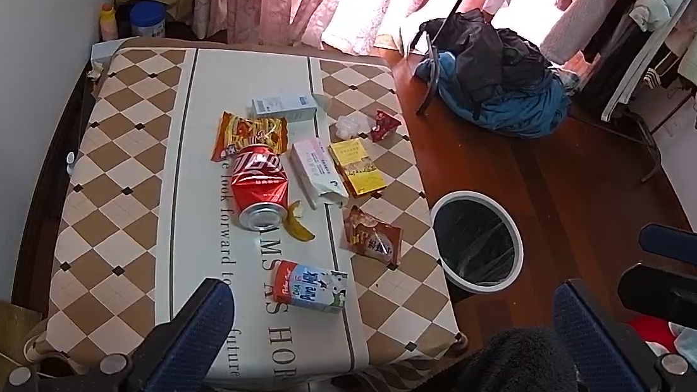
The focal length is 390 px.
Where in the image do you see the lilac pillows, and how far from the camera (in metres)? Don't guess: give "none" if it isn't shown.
none

At which pixel can you see a yellow packet, and how far away, in metres? Don't guess: give "none" if it isn't shown.
(357, 166), 0.620 metres

Find a milk carton. Give the pixel, then the depth in metres. Don't guess: give "none" if it isn't shown.
(309, 286), 0.456 metres

Where in the image do you see the red cola can, and how far from the camera (in metres)? Don't guess: give "none" if it isn't shown.
(259, 185), 0.498 metres

